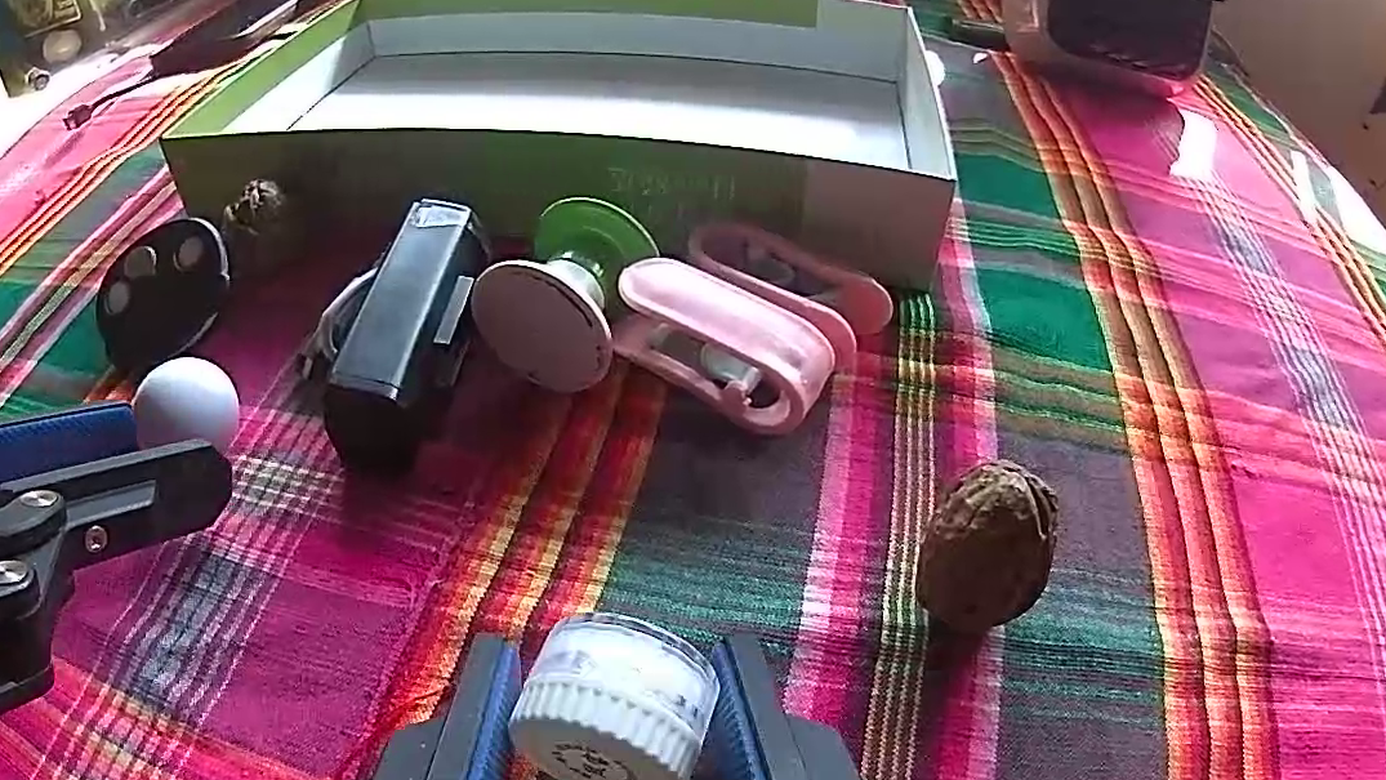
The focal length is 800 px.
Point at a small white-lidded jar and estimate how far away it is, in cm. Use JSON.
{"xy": [614, 703], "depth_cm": 9.7}
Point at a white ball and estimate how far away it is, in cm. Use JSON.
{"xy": [185, 401], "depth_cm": 15.7}
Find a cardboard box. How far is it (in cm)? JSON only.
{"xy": [686, 103], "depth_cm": 27.1}
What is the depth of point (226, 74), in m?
0.352
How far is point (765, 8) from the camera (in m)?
0.274
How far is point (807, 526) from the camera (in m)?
0.152
